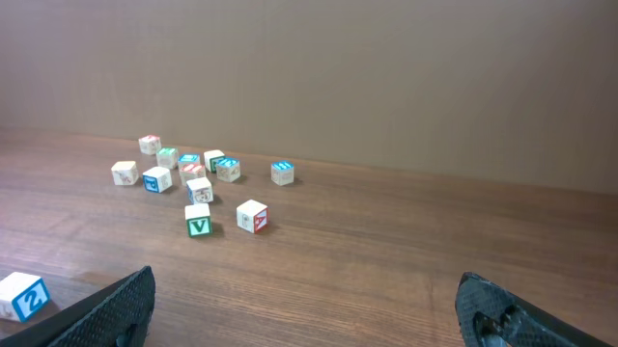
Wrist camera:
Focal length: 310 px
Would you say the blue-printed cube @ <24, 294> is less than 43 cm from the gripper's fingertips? yes
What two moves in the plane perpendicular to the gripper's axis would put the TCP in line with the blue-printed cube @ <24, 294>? left 25.0 cm; down 14.2 cm
